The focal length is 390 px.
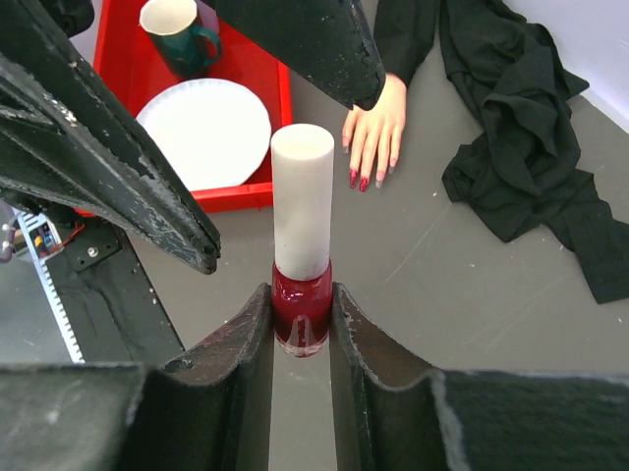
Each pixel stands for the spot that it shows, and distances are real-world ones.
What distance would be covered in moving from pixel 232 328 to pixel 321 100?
1.908ft

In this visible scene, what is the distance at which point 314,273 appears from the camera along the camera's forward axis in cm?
11.3

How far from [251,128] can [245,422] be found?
0.541 metres

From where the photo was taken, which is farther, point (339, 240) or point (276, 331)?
point (339, 240)

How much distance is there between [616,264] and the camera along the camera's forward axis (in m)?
0.488

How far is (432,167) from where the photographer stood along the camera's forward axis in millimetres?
569

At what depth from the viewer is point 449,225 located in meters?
0.535

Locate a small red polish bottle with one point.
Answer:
[301, 320]

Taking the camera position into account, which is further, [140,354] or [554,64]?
[554,64]

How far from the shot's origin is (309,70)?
11.8cm

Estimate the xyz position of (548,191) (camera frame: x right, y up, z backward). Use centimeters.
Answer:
(31.9, 6.4, -51.9)

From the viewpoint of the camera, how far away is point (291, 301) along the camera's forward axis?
4.58 inches

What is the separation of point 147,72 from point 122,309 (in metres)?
0.413

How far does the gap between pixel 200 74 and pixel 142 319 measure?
0.404 metres

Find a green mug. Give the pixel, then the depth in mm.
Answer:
(182, 34), 553 mm

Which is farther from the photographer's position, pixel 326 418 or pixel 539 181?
pixel 539 181

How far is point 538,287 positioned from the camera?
49.7 cm

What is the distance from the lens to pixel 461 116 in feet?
1.964

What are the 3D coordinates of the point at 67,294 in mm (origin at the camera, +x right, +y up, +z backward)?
(-340, -77, -524)
